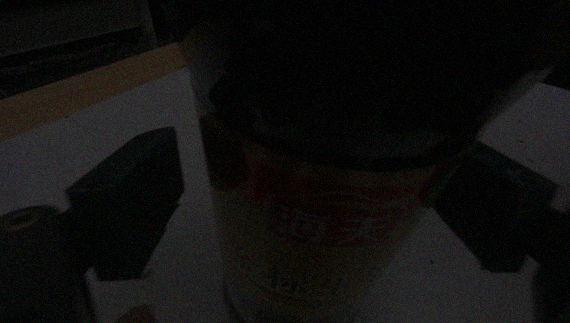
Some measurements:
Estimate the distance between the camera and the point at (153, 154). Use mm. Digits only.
77

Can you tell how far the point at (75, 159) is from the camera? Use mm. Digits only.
229

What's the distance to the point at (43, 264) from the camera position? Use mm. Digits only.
49

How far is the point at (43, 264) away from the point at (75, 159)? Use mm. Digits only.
220

